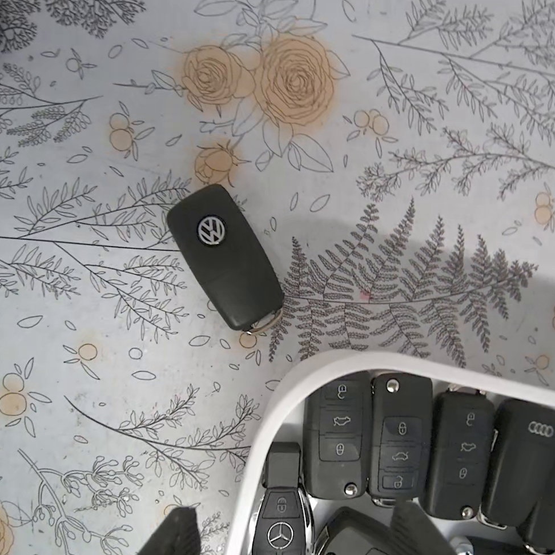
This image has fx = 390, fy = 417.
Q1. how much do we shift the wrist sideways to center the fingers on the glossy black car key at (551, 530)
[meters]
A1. right by 0.146

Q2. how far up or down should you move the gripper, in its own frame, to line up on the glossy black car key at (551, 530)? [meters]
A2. down by 0.114

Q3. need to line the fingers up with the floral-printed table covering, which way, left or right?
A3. right

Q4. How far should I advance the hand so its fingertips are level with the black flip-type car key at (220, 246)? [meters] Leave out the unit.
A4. 0.109

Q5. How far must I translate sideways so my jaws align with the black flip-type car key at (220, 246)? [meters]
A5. left by 0.032

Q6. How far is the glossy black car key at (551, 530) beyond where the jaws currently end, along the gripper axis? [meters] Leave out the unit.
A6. 0.075

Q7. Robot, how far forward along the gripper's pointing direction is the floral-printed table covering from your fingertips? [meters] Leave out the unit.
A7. 0.164

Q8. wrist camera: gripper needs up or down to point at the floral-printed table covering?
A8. up

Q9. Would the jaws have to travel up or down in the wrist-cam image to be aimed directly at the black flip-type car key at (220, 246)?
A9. up

